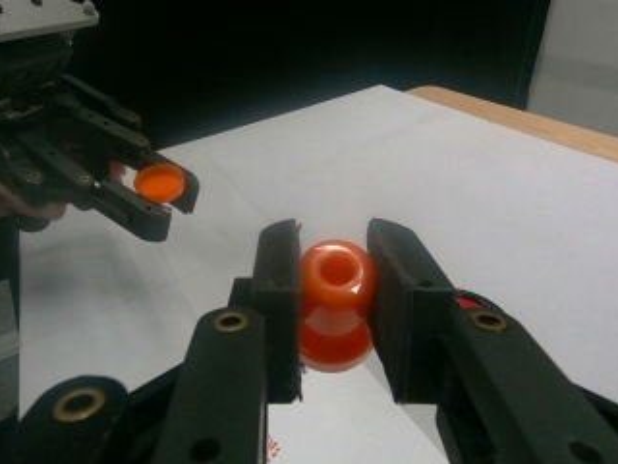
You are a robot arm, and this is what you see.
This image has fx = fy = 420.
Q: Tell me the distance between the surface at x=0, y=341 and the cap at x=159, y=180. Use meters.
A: 1.295 m
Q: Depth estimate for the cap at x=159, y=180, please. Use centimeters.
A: 22.4 cm
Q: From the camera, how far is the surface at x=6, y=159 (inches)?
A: 7.8 in
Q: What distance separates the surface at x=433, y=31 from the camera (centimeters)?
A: 106.9 cm
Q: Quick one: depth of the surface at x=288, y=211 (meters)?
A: 0.372 m
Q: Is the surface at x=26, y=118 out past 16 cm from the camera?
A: yes
